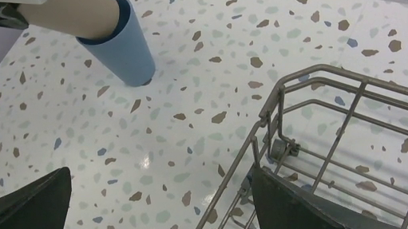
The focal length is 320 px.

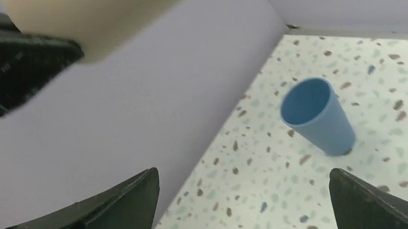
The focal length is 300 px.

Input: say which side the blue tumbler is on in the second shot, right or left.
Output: Right.
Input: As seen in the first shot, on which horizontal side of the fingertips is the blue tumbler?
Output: Left.
